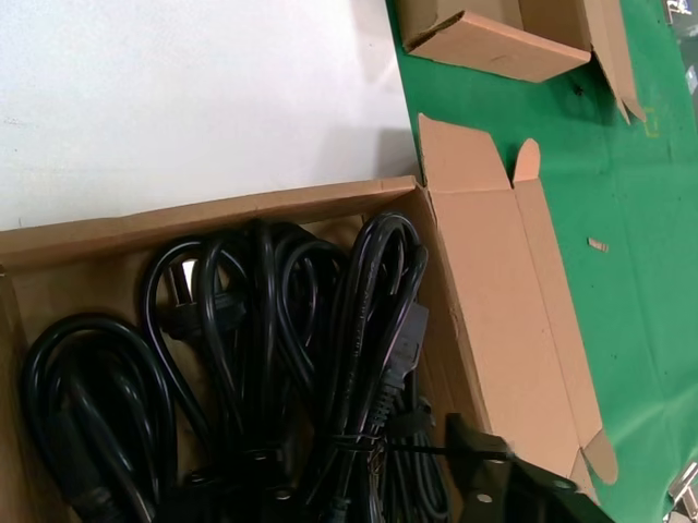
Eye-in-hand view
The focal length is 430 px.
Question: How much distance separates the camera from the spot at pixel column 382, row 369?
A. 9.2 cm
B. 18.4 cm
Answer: B. 18.4 cm

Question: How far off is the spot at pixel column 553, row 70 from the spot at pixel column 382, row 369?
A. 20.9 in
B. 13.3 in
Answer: B. 13.3 in

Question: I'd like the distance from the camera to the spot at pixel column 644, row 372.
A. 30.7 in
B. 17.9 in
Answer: B. 17.9 in

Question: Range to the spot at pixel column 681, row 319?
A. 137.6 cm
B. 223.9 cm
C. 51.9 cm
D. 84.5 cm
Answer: C. 51.9 cm

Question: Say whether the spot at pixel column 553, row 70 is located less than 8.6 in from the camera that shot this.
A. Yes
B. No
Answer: B. No

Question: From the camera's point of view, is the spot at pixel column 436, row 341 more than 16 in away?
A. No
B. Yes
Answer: A. No

